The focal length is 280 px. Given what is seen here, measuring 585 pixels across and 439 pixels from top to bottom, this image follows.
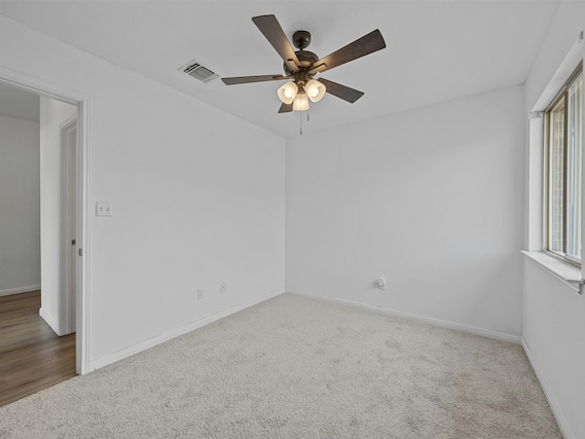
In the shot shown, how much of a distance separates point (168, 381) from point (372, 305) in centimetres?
254

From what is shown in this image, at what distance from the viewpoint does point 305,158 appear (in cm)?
425

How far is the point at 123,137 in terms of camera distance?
2348mm

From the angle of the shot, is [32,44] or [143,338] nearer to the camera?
[32,44]

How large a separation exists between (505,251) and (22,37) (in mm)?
4314

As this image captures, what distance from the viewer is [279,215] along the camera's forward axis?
4.36 meters

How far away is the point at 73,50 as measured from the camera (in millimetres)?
2033

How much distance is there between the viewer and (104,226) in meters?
2.23

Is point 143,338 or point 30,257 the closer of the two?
point 143,338

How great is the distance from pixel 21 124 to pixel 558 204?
6640 millimetres

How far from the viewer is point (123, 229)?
2369mm

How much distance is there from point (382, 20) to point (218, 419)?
2.70m

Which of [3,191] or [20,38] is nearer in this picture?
[20,38]

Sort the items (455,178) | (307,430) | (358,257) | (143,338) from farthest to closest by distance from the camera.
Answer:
(358,257) → (455,178) → (143,338) → (307,430)

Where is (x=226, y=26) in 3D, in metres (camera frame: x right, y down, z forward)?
(-0.44, -1.29, 1.85)

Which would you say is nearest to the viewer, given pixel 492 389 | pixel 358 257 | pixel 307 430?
pixel 307 430

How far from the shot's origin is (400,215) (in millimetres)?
3473

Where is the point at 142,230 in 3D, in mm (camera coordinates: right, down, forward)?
(-1381, 104, 2512)

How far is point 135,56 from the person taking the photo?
217 centimetres

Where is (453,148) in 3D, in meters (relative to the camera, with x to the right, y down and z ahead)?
(1.74, -0.77, 3.12)

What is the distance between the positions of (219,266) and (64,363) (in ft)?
5.25

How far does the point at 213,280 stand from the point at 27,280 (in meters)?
3.39

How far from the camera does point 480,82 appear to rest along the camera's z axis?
2722 mm
